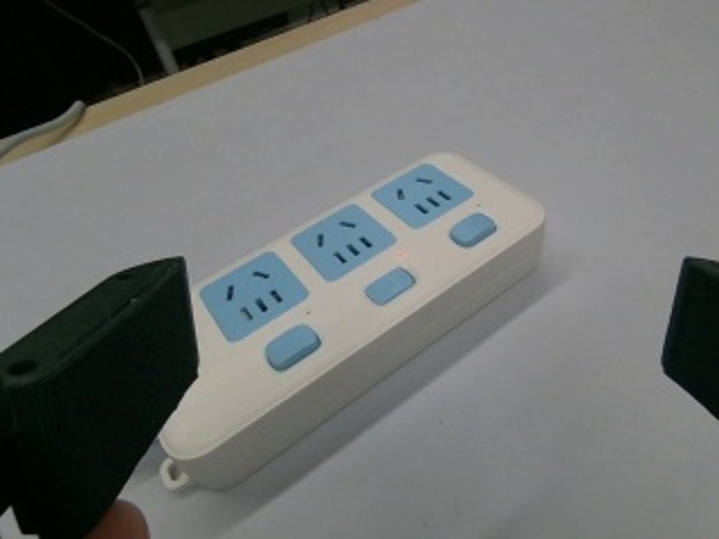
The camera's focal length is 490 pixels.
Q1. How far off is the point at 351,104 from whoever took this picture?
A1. Maybe 33.4 centimetres.

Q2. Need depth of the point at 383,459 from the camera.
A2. Approximately 16.7 centimetres.

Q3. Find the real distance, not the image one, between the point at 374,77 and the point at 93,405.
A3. Around 33.2 centimetres, point to point.

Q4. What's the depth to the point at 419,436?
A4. The depth is 17.0 centimetres.

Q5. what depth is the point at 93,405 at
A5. The depth is 6.8 centimetres.

